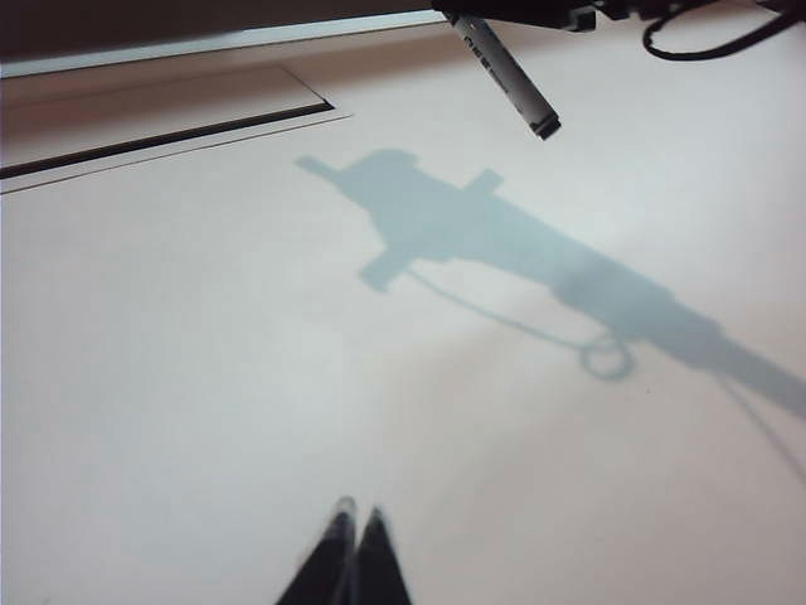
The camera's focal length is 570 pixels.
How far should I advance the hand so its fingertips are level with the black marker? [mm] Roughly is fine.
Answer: 287
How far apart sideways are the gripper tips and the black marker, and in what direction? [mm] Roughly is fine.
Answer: right: 40
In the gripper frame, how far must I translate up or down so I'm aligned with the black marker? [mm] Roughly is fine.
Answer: up: 58
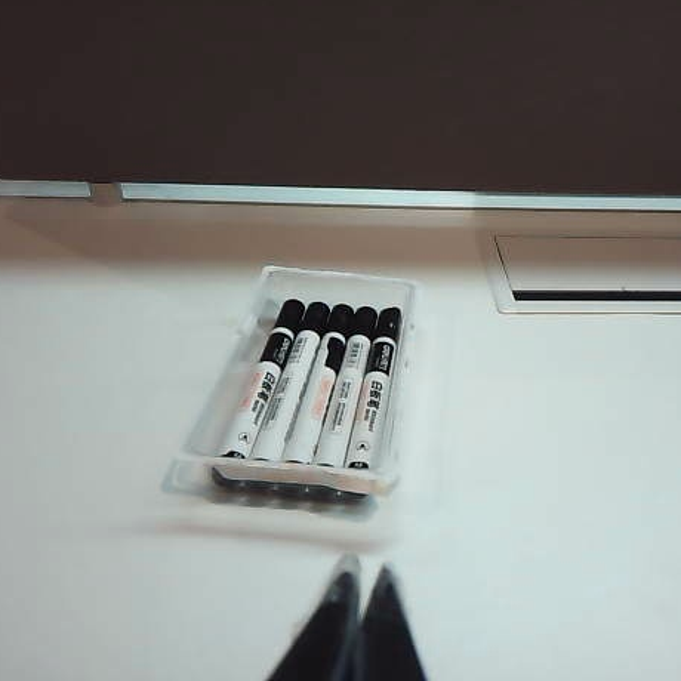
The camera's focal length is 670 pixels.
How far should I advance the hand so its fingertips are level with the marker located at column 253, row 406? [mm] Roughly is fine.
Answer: 225
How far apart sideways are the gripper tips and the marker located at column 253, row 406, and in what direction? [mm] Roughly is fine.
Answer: left: 85
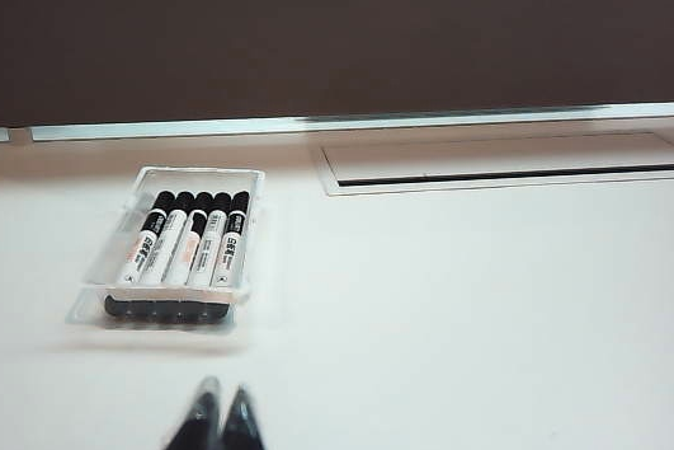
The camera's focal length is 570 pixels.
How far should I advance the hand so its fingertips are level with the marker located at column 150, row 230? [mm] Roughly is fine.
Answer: 289
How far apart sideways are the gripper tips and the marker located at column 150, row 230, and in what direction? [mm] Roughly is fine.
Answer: left: 88
